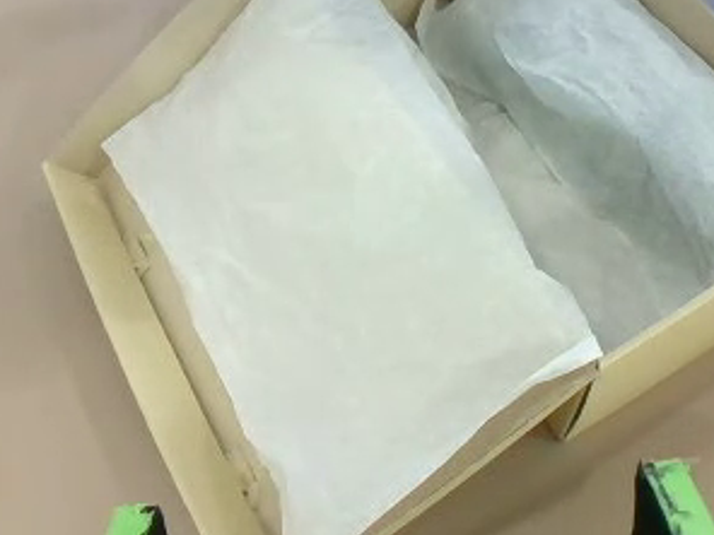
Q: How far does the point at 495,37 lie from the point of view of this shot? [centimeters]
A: Depth: 53.5 cm.
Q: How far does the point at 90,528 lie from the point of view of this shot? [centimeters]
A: Depth: 50.8 cm.
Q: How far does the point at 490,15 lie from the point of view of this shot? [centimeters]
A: Depth: 53.8 cm.
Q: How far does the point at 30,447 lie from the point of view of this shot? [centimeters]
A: Depth: 54.4 cm.
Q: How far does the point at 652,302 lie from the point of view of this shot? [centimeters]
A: Depth: 49.8 cm.
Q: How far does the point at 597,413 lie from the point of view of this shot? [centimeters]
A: Depth: 46.0 cm.
